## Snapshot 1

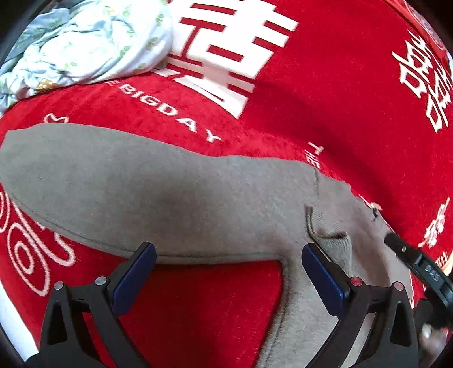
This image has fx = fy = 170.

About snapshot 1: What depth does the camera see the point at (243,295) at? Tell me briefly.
Close to 12.2 cm.
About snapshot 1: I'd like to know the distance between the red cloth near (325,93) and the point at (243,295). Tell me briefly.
Approximately 34.3 cm.
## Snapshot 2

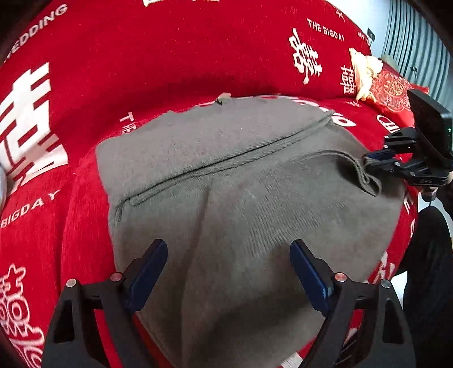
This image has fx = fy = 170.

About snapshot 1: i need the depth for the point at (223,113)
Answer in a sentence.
The depth is 31.2 cm.
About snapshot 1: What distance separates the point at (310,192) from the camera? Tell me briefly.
About 22.2 cm.
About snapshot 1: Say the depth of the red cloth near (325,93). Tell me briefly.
Somewhere near 25.2 cm.
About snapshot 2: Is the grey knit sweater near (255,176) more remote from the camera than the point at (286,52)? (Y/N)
N
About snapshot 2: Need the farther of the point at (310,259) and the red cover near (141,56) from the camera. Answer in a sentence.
That's the red cover near (141,56).
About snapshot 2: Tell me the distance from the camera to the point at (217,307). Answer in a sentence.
That's 10.0 cm.
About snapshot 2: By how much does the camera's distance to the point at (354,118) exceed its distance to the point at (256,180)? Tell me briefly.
27.3 cm, approximately.
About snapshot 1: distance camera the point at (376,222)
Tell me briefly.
Estimated at 28.1 cm.
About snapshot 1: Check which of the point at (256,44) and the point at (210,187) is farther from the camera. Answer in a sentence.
The point at (256,44) is further away.
